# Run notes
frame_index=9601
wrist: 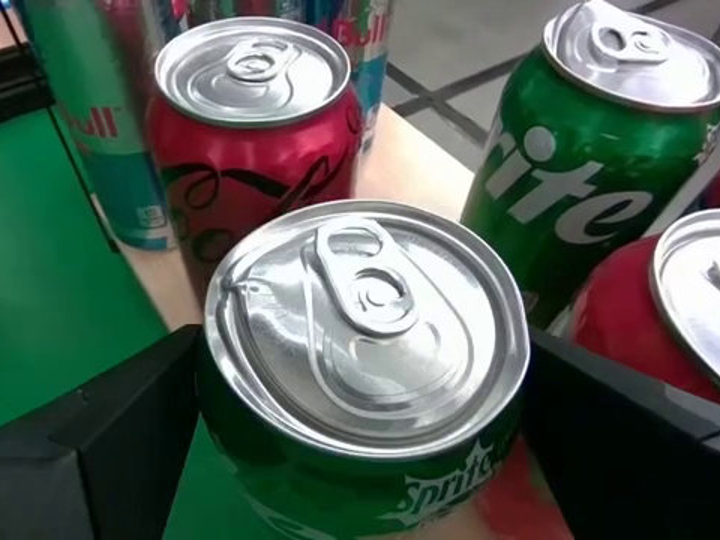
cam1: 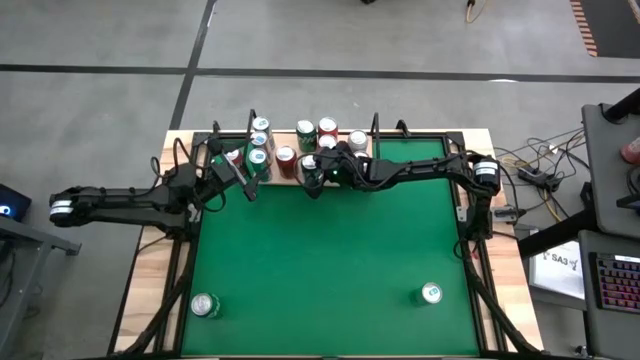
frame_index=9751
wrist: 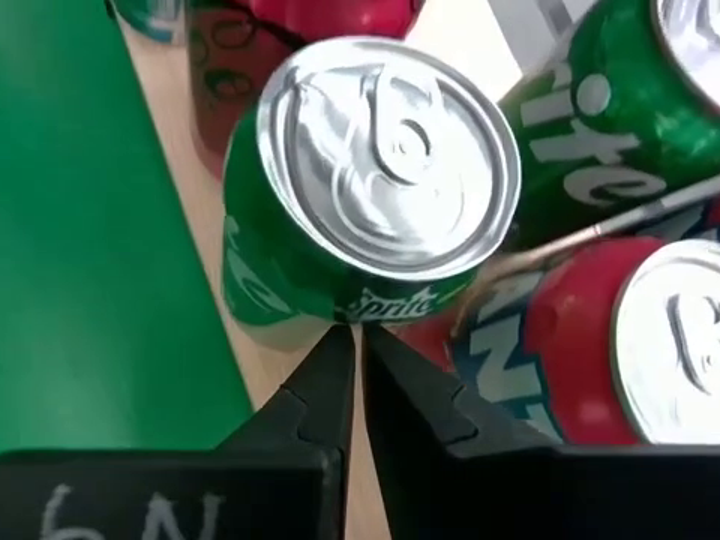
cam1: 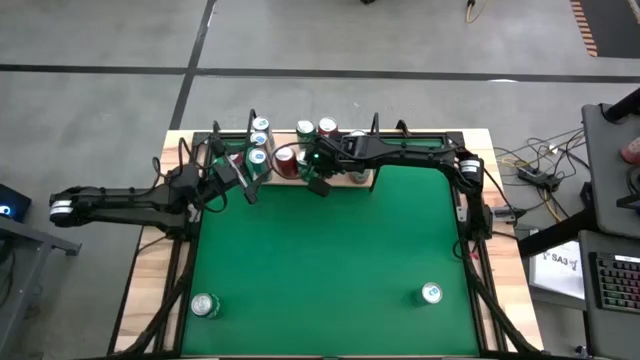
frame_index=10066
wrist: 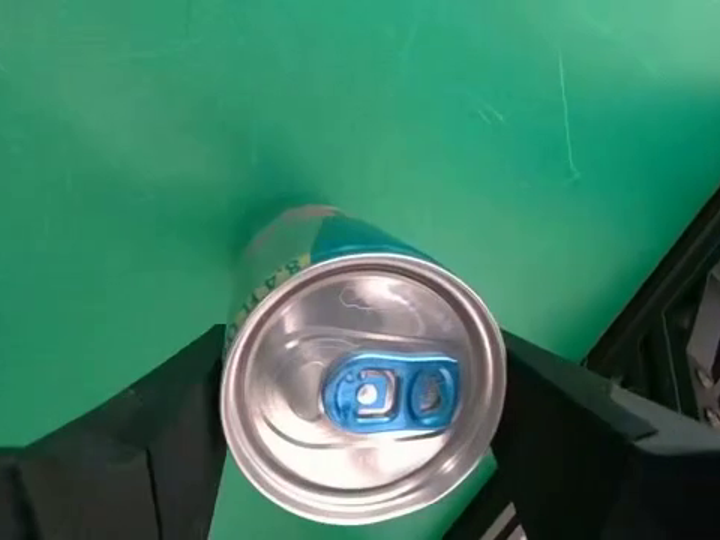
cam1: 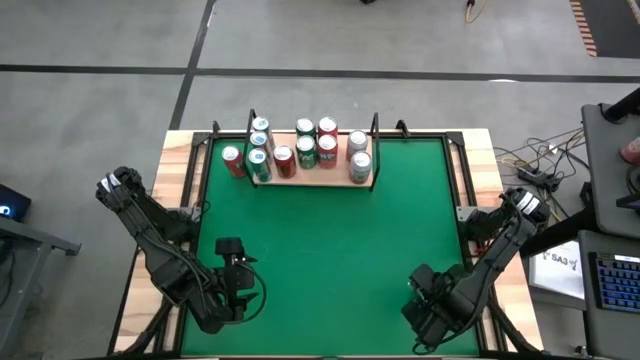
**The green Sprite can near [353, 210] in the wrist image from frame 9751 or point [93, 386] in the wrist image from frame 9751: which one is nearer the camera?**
The green Sprite can near [353, 210] in the wrist image from frame 9751

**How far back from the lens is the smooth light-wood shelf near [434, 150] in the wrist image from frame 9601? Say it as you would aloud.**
Thirty-one centimetres

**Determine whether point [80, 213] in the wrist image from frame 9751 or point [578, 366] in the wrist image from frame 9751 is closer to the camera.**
Point [578, 366] in the wrist image from frame 9751

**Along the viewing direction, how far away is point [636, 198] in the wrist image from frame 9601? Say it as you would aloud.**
Sixteen centimetres

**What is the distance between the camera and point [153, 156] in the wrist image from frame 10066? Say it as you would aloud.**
Nineteen centimetres

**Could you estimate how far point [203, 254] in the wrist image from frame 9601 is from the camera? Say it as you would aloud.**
Sixteen centimetres

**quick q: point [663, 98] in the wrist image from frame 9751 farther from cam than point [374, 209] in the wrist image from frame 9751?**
Yep

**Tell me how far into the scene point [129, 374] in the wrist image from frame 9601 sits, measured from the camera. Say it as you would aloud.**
Eight centimetres

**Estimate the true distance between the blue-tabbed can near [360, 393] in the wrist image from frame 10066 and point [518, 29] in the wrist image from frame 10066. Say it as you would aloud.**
Nineteen centimetres

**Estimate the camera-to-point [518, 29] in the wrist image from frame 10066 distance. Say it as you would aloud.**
Twenty-one centimetres

